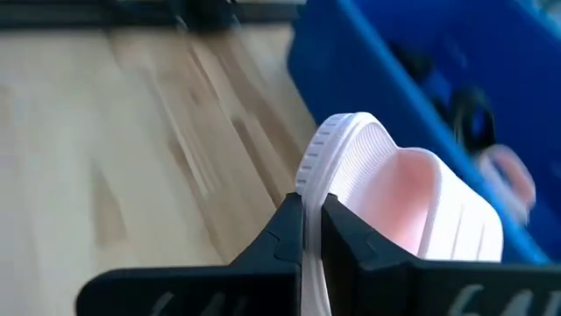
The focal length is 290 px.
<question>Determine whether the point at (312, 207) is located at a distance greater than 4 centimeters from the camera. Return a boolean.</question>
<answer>True</answer>
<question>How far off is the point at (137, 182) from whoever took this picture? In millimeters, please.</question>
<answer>About 362 millimeters.</answer>
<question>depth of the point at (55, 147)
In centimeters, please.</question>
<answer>35.1 centimeters from the camera.</answer>
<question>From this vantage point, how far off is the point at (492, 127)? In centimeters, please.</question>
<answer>48.8 centimeters.</answer>
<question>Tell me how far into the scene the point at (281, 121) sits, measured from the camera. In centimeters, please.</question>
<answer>49.2 centimeters from the camera.</answer>
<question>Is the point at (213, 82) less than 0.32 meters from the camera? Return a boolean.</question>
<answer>False</answer>
